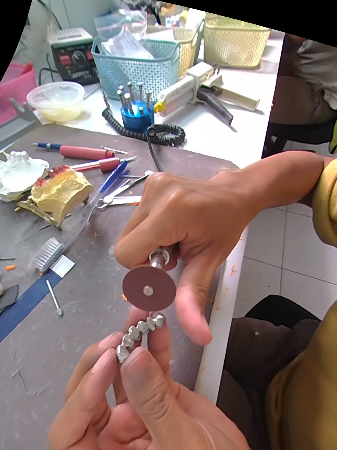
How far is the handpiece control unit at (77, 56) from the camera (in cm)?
50.5
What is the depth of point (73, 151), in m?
0.335
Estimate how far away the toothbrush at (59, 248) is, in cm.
27.4
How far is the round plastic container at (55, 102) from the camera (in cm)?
42.8
